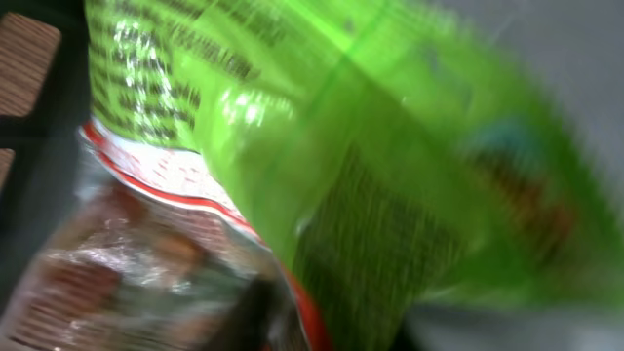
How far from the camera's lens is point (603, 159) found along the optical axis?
0.372 feet

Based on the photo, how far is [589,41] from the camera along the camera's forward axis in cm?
11.4

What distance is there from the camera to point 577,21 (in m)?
0.114

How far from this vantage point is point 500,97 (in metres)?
0.111

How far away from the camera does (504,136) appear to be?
111 millimetres

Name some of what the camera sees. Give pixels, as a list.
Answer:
- red-edged packet (146, 254)
- green bag (370, 167)

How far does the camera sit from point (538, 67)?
111 mm
